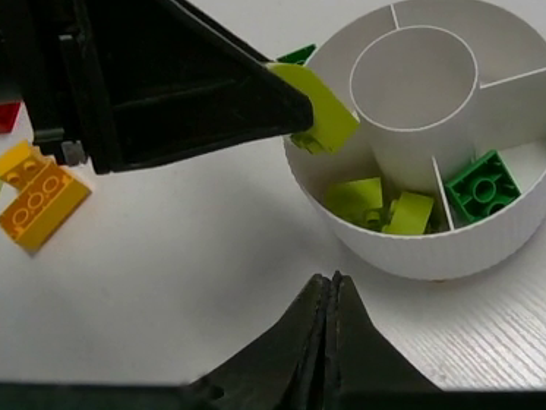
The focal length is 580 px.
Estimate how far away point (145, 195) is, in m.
0.44
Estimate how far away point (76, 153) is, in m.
0.20
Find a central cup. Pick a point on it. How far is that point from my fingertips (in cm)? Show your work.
Where the fingertips would meet: pixel (331, 289), depth ≈ 14.9 cm
Central cup: pixel (416, 76), depth ≈ 31.4 cm
Ahead = object depth - fingertip depth = 31.4 - 14.9 = 16.5 cm
Right of the fingertips ≈ 3.9 cm
Down from the fingertips ≈ -9.8 cm
Distance = √(ahead² + right² + down²) = √(16.5² + 3.9² + (-9.8)²) = 19.6 cm
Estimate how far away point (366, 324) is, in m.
0.11
